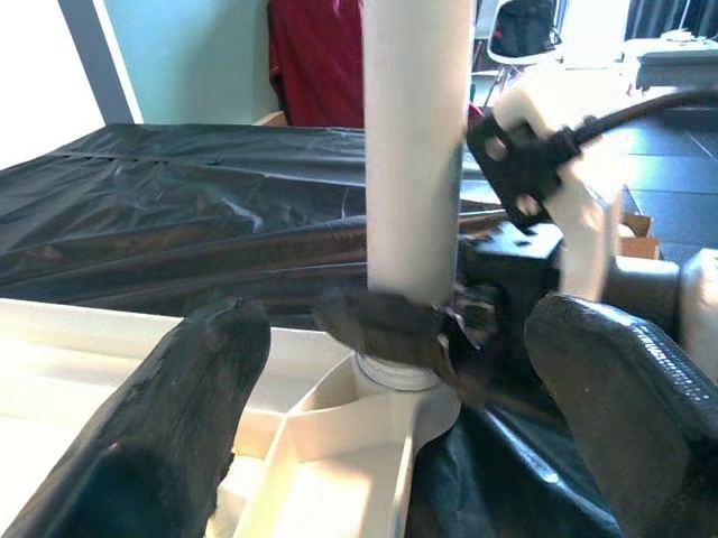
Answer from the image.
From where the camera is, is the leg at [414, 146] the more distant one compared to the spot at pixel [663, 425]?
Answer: Yep
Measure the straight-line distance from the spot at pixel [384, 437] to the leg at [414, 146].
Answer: 0.117 meters
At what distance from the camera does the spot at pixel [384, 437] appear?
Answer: 0.186 meters
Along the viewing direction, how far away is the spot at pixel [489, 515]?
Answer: 0.173 meters
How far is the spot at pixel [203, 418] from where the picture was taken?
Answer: 0.069 meters
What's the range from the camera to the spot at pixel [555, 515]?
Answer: 0.172 meters
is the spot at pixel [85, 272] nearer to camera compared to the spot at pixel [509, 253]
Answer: Nope
